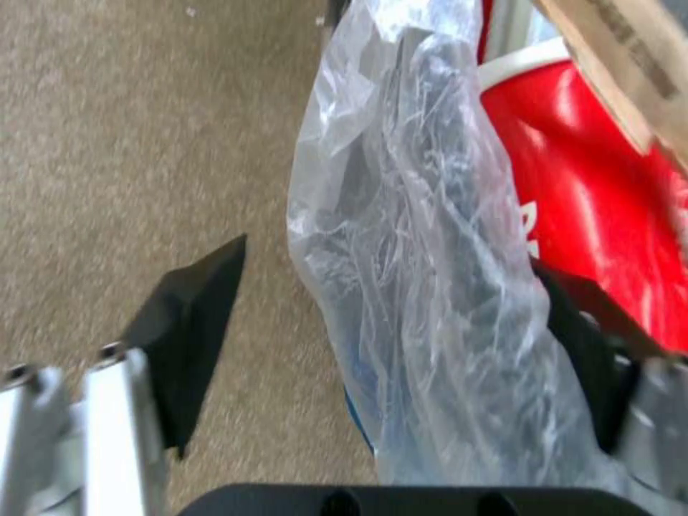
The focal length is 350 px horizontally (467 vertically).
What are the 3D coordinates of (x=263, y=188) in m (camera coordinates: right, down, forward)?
(-0.079, -0.054, 0.347)

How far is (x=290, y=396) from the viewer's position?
12.02 inches

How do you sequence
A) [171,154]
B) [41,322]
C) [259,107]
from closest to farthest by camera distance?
[41,322] < [171,154] < [259,107]

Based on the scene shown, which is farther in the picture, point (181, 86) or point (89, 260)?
point (181, 86)

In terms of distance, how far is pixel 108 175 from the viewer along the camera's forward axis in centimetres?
29.4

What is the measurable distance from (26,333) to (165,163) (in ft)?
0.46

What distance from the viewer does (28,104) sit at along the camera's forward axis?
0.28 meters

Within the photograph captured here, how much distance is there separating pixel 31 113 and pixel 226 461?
264 millimetres

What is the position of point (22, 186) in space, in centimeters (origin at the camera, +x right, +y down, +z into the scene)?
(-24.6, -4.2, 26.7)

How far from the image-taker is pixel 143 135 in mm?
314

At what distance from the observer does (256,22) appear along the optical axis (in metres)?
0.40

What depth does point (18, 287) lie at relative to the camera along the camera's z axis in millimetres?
251

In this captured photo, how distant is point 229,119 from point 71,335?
19.7cm

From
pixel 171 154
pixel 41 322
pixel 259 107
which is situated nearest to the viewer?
pixel 41 322

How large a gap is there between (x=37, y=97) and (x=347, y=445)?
342mm

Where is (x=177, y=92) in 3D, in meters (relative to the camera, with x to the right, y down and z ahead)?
(-0.160, -0.122, 0.338)

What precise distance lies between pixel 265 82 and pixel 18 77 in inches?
8.22

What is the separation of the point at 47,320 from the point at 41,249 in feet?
0.14

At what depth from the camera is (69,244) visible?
0.27m

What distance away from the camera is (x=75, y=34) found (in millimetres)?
314

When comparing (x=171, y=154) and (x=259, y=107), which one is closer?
(x=171, y=154)

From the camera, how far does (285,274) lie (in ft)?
1.09
